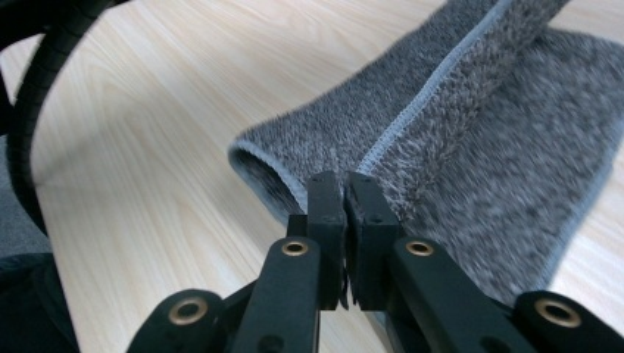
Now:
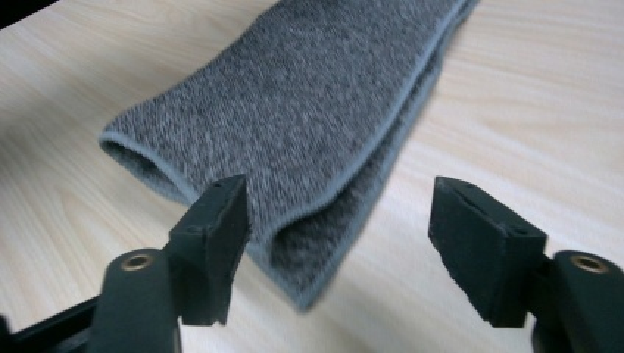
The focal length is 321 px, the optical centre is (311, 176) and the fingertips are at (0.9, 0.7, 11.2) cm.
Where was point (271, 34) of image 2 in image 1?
[400, 60]
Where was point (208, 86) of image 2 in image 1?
[333, 104]
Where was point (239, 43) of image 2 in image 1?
[367, 67]
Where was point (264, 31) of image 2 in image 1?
[392, 56]
